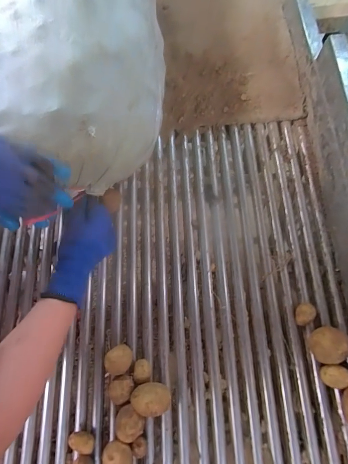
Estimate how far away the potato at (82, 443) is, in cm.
42.5
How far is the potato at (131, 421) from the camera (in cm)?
41.9
